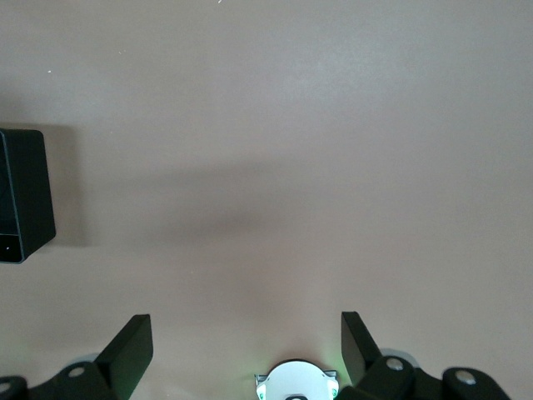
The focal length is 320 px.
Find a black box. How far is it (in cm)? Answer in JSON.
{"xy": [27, 212], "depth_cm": 57.2}
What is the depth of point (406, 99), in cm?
57.7
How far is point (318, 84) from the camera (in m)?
0.58
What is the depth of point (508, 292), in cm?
67.0
